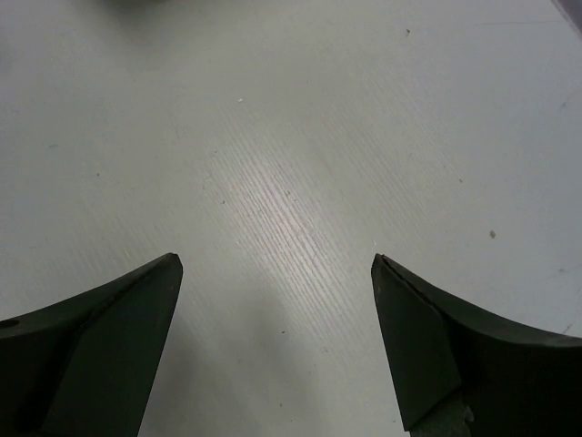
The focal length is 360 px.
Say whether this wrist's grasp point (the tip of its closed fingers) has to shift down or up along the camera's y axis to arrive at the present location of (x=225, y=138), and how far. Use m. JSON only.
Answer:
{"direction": "up", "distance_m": 0.088}

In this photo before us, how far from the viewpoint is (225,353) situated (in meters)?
0.268

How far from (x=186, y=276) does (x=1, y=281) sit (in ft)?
0.429

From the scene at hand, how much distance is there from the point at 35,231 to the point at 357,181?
25.7 centimetres

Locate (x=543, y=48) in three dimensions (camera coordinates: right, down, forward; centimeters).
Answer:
(26.1, -18.1, 36.4)

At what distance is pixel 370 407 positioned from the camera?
27.7cm

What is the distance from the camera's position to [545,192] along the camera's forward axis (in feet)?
1.098

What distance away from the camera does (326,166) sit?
306 millimetres

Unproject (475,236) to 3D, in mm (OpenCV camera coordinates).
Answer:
(164, 11, 316)

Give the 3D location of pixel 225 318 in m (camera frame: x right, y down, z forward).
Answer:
(-0.050, 0.072, 0.273)

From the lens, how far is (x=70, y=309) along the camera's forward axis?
3.43 inches

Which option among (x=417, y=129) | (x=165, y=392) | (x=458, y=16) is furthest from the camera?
(x=458, y=16)

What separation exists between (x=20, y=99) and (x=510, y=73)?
44.3cm

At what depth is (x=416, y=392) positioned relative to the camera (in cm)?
10.0

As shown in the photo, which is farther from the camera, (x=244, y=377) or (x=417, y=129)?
(x=417, y=129)

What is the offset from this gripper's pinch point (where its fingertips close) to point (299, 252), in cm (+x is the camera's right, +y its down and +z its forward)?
(1.3, 0.7, 14.0)

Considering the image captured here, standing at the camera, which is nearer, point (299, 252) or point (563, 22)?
point (299, 252)

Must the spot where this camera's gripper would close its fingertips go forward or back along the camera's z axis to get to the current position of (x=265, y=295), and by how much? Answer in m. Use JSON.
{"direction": "forward", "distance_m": 0.131}

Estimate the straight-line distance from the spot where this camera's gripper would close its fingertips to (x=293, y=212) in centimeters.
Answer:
14.8

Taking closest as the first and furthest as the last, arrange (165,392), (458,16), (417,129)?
(165,392)
(417,129)
(458,16)

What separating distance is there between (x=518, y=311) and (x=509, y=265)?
0.134 feet

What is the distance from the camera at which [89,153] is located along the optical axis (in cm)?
27.9

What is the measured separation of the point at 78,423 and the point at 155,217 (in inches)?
8.33

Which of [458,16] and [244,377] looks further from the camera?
[458,16]

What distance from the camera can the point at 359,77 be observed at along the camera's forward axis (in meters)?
0.326

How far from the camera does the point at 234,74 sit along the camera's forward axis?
0.308 metres

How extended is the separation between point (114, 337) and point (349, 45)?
0.323m
